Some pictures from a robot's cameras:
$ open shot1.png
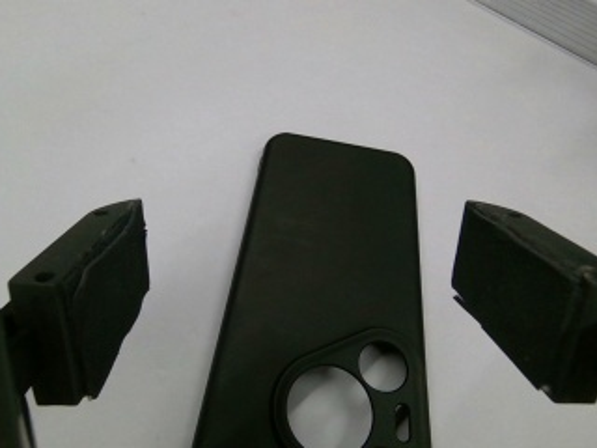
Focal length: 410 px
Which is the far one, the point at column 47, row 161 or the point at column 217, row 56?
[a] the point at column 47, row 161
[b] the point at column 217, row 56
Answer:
b
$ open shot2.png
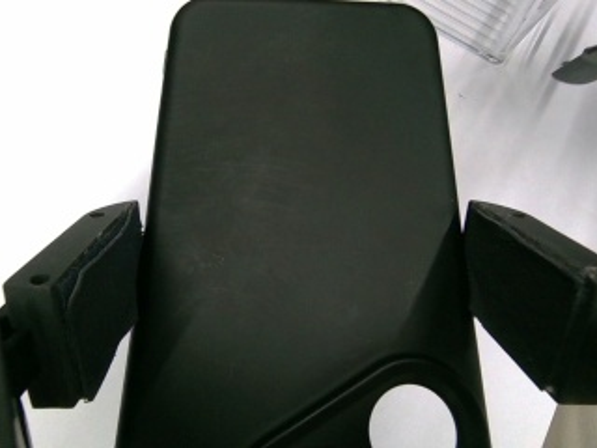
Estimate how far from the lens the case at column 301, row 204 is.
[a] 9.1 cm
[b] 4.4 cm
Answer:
a
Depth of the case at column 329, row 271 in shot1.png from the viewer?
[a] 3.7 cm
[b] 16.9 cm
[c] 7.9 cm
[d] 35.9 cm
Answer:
b
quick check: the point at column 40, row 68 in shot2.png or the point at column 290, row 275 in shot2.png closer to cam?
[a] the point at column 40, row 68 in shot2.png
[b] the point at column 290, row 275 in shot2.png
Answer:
b
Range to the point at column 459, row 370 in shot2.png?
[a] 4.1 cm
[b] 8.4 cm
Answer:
b
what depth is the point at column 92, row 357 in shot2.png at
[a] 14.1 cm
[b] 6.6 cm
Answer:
b
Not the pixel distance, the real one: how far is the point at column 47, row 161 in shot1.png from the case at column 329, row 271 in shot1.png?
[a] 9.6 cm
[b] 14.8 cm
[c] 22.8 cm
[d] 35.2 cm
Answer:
b
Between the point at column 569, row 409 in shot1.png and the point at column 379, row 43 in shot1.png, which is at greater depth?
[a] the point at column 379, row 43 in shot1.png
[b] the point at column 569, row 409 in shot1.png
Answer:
a
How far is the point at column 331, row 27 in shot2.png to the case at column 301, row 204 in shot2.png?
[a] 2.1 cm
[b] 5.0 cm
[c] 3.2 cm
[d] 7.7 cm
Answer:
b
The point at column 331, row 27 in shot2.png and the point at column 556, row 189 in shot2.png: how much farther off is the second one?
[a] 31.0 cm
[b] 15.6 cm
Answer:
b
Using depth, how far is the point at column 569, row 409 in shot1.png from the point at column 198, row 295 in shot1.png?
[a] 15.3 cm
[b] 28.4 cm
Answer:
a
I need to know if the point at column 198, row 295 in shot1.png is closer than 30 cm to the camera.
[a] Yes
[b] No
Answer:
a
